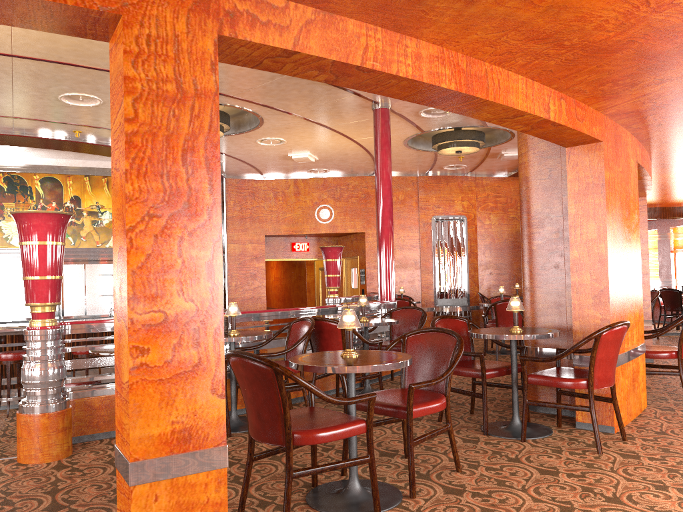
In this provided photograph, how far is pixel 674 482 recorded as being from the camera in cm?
314

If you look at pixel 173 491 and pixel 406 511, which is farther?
pixel 406 511

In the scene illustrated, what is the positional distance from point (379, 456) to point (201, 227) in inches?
87.6

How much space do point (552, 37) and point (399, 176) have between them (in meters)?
8.97

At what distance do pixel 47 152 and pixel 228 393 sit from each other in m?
7.08

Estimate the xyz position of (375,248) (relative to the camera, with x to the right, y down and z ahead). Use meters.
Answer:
(0.68, -0.31, 11.63)

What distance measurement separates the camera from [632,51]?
9.91ft

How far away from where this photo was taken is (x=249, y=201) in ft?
38.2

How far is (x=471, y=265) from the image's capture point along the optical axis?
11.9 meters

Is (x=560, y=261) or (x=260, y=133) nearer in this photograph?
(x=560, y=261)

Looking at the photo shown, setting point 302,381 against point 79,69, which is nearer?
point 302,381

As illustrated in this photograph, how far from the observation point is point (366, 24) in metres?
2.60

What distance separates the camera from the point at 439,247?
12.0m

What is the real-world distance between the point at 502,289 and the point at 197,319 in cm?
704

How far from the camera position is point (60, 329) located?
13.0 feet

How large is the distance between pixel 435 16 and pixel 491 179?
9964 millimetres

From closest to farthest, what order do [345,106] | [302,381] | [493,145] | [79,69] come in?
[302,381] → [79,69] → [345,106] → [493,145]

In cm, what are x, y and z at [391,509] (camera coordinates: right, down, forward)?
(24, 119, 288)

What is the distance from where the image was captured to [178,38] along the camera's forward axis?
6.97 feet

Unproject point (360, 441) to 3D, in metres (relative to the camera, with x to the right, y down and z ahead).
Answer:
(0.13, 1.23, 4.10)

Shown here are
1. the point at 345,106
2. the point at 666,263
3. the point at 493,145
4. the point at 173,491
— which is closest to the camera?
the point at 173,491

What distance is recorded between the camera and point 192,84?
2146mm

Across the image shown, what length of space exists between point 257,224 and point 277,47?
31.0ft
